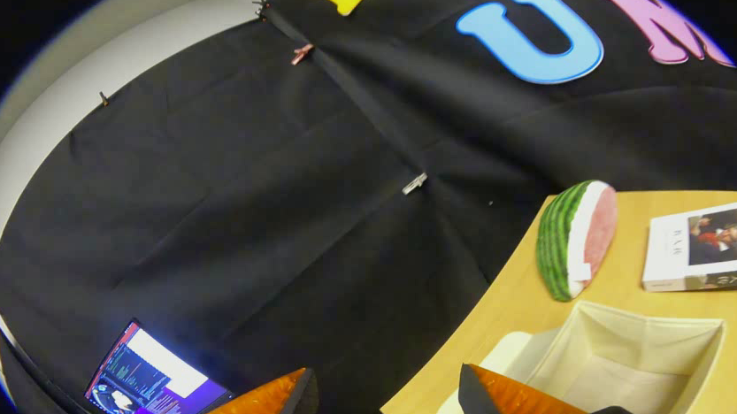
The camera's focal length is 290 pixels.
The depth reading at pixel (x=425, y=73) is 0.844m.
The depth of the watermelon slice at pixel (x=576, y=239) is 0.421m.
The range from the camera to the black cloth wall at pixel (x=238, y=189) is 0.892m.
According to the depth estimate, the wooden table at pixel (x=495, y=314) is 0.542m from the camera.
